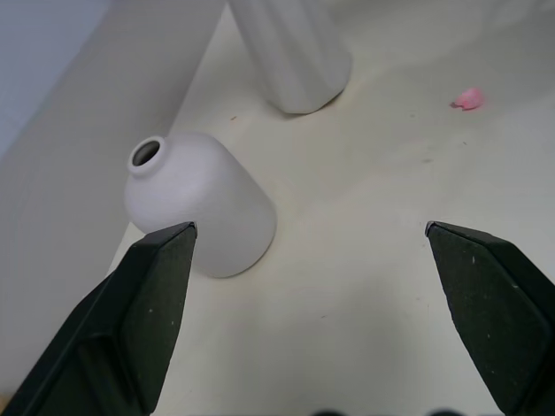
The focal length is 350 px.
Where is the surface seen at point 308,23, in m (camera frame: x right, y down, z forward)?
(0.023, -0.135, 0.254)

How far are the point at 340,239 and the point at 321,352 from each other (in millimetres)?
71

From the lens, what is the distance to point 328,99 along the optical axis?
0.960ft

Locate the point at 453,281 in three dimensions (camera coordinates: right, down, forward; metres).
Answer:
(0.046, 0.019, 0.090)

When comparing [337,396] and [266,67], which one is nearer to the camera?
[337,396]

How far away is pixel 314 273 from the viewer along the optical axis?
8.70 inches

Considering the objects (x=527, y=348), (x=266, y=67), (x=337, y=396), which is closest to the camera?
(x=527, y=348)

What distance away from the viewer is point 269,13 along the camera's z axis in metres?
0.237

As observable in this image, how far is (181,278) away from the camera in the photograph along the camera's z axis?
0.300 ft

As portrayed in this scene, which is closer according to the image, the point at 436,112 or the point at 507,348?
the point at 507,348

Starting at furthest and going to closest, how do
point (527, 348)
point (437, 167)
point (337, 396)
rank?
point (437, 167) > point (337, 396) > point (527, 348)

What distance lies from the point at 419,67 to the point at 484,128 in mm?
83

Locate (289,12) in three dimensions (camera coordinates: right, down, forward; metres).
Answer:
(0.009, -0.136, 0.242)

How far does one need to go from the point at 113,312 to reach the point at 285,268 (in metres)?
0.176

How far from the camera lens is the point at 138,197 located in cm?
19.0

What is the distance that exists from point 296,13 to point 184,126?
186mm

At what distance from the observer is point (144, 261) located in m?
0.072

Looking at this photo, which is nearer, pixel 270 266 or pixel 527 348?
pixel 527 348

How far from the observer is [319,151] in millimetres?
275

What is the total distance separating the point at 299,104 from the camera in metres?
0.293

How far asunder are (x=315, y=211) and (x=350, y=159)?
4.7 centimetres

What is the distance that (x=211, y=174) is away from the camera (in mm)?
200

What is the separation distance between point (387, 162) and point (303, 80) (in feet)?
0.312
